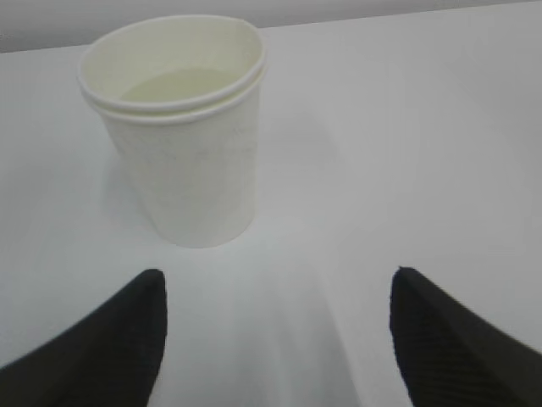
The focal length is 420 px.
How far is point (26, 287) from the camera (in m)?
0.19
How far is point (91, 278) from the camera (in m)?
0.19
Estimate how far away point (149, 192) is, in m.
0.17
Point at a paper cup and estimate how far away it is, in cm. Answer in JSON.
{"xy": [187, 150], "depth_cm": 15.0}
